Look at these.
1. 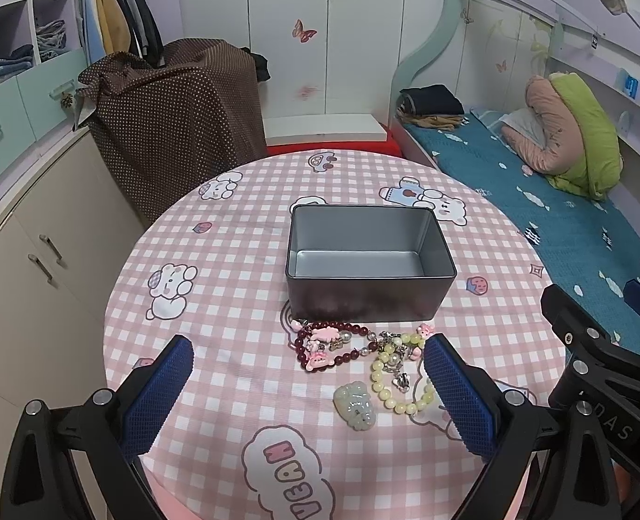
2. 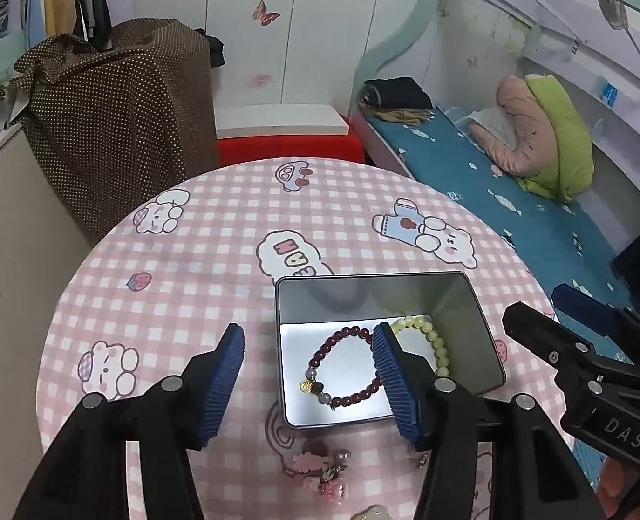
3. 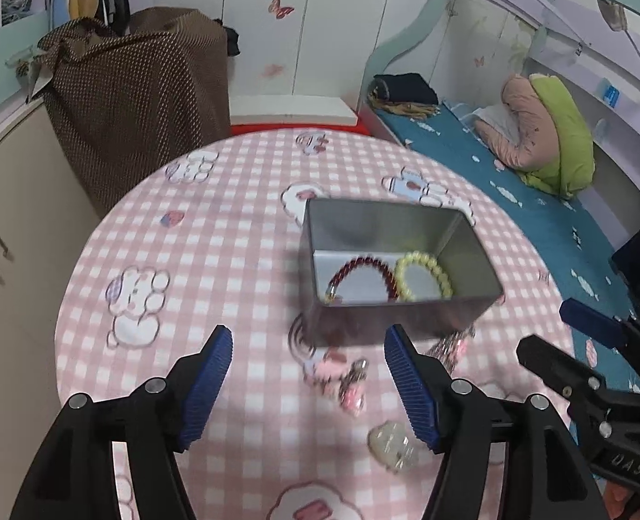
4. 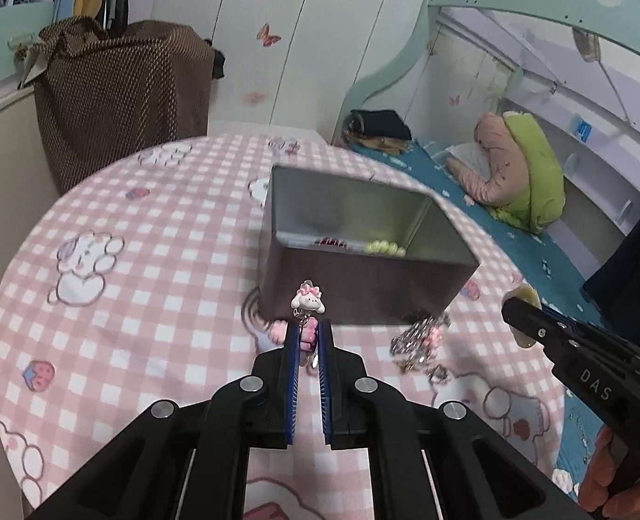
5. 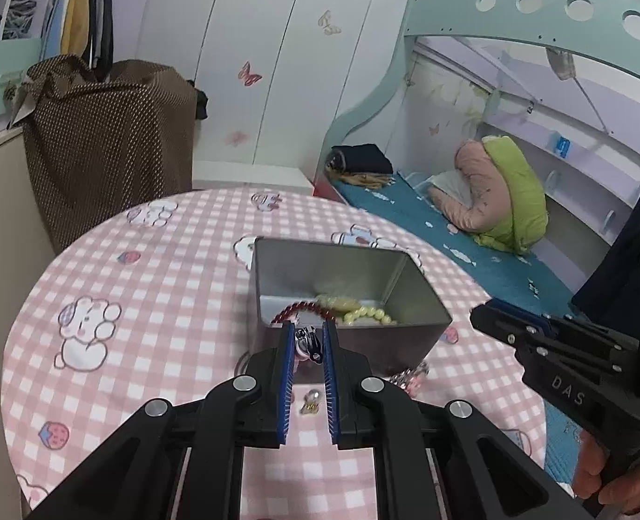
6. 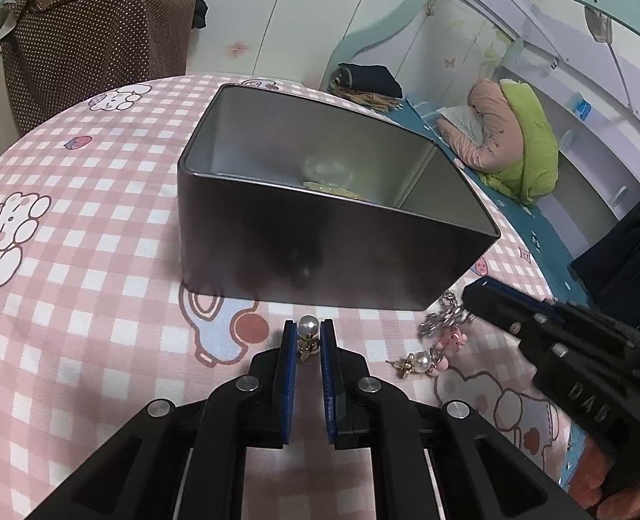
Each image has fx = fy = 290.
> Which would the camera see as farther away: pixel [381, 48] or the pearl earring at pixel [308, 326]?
pixel [381, 48]
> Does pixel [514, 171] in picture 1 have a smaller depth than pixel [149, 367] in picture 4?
No.
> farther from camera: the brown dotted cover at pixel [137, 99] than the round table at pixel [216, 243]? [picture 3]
Yes.
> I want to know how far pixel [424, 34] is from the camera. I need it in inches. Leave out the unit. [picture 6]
47.4
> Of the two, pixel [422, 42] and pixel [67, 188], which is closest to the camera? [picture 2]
pixel [67, 188]
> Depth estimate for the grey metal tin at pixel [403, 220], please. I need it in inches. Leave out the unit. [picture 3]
9.7
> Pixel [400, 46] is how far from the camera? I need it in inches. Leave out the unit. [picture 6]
49.7
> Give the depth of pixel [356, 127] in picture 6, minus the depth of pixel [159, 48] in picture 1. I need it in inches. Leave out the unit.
-30.5
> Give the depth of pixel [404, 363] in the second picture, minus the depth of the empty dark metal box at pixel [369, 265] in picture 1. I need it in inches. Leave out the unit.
-9.0
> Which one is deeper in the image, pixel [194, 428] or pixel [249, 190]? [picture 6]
pixel [249, 190]
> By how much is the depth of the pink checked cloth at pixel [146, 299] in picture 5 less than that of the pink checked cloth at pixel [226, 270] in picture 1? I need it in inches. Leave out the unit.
3.6
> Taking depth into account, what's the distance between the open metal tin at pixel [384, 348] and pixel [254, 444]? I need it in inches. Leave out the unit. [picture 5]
5.8
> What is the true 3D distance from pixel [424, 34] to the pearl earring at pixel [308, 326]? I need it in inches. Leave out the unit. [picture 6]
71.6
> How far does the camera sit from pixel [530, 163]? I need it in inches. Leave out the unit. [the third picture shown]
41.4
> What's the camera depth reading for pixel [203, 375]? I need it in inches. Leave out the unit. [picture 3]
3.3
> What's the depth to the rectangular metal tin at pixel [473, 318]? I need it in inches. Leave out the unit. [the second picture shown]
7.5
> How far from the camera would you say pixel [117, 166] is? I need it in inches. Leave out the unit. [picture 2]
24.6
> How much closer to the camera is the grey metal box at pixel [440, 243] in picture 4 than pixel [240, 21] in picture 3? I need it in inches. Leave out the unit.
30.3
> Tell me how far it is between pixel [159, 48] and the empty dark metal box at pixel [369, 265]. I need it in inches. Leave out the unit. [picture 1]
57.1
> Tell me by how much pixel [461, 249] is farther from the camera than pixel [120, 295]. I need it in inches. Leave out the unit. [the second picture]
3.9
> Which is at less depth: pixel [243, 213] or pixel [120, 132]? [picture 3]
pixel [243, 213]
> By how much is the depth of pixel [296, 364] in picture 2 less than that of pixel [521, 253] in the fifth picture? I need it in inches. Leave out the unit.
43.9
